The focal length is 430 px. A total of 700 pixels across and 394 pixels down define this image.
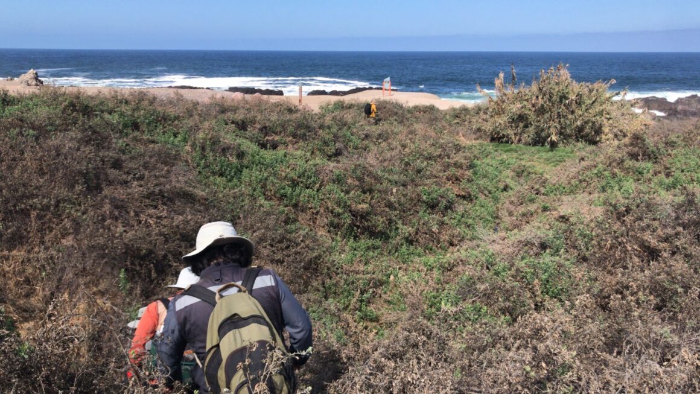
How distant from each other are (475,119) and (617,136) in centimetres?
445

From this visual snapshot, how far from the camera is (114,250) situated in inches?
191

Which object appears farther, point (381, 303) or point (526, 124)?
point (526, 124)

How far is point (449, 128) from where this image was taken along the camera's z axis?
51.3 ft

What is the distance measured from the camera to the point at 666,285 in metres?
4.48

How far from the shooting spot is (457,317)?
4.66 meters

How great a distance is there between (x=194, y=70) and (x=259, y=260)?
233ft

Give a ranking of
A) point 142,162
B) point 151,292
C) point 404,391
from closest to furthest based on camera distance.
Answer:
point 404,391, point 151,292, point 142,162

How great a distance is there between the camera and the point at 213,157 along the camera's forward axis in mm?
7938

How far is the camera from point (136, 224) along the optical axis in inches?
214

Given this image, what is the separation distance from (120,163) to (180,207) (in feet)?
4.48

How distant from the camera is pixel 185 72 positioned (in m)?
65.1

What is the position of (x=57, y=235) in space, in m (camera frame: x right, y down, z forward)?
(-3.34, 0.44, 4.93)

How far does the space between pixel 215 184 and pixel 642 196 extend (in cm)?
710

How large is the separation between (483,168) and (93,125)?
859 cm

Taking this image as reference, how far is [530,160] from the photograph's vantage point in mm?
12367

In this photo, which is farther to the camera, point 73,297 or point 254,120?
point 254,120

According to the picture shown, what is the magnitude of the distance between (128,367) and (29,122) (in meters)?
6.06

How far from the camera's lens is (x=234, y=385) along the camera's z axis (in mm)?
2053

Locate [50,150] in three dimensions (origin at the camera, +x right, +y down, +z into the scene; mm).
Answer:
(-4184, -650, 6027)

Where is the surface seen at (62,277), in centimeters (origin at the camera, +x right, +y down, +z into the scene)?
(-294, 83, 440)

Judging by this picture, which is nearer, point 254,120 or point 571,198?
point 571,198

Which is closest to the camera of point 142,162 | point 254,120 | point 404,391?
point 404,391
